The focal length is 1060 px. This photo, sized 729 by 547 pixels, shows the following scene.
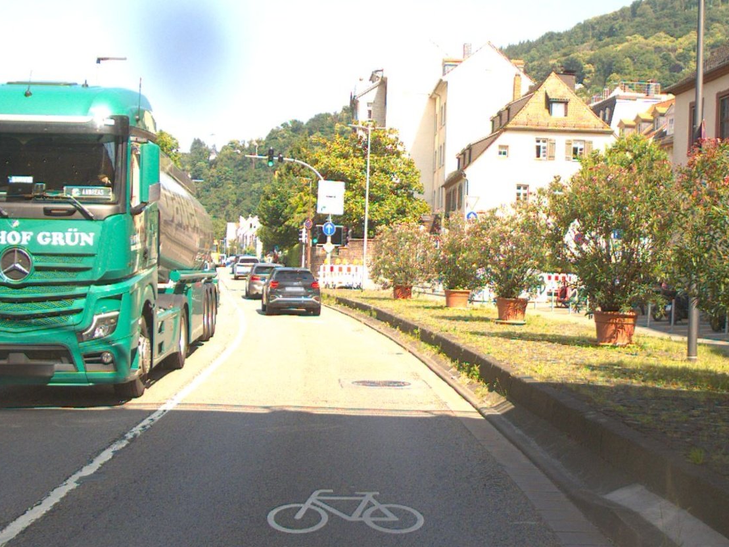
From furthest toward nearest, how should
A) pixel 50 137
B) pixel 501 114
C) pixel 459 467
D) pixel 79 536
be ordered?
pixel 501 114 → pixel 50 137 → pixel 459 467 → pixel 79 536

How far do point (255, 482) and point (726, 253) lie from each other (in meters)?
6.02

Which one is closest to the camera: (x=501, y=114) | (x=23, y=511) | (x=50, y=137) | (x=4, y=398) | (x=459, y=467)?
(x=23, y=511)

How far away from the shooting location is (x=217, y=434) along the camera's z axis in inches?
403

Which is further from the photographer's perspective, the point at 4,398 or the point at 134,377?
the point at 4,398

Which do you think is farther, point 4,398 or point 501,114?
point 501,114

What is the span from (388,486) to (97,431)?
3.86m

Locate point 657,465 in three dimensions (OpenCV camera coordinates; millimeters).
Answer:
(1928, 1211, 6974)

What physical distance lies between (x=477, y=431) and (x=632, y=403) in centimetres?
182

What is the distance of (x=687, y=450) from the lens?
6888 mm

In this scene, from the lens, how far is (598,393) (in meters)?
10.1

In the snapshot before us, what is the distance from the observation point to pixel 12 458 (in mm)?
9048

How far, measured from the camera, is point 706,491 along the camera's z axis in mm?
5946

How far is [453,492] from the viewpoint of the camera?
7.59 metres

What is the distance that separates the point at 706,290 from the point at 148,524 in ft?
23.9

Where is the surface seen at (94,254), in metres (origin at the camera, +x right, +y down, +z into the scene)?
(-3.06, -0.21, 12.08)

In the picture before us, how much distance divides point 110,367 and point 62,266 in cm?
122

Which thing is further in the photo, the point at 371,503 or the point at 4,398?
the point at 4,398

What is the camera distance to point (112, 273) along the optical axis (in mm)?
12093

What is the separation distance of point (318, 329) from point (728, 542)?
22857 mm

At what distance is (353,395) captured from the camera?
1384cm

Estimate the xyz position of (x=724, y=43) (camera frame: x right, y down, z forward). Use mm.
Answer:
(16504, -10044, 48328)

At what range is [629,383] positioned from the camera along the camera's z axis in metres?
11.3
